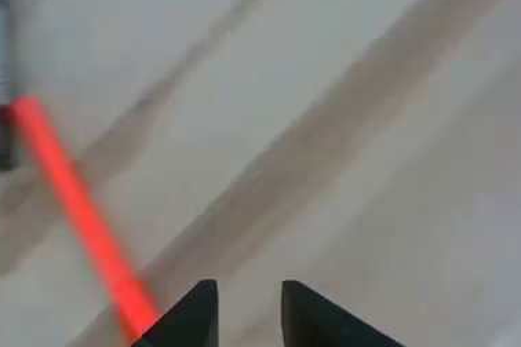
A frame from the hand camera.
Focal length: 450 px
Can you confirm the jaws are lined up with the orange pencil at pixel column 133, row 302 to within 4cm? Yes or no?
no

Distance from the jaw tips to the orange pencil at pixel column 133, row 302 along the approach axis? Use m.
0.057m

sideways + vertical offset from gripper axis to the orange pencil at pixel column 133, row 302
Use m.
0.041m left, 0.033m down

